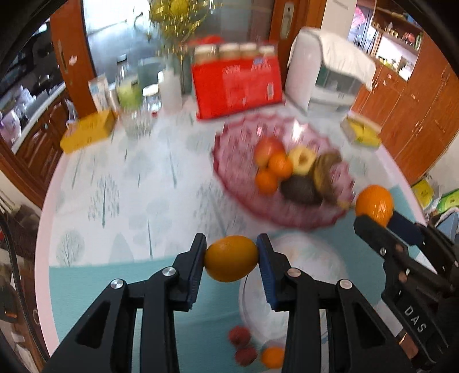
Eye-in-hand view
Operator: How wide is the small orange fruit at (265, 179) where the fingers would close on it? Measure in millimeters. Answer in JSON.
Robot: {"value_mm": 39}
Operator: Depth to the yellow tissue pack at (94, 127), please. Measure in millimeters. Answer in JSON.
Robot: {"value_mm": 363}
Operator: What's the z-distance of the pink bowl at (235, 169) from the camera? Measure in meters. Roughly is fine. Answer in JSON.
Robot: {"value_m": 0.32}
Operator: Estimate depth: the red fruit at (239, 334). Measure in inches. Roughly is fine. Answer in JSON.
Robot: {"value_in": 7}
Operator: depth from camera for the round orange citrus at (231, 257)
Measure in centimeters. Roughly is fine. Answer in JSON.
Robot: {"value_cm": 10}
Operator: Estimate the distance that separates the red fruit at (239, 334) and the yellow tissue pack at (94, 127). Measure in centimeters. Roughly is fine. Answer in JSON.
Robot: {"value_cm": 57}
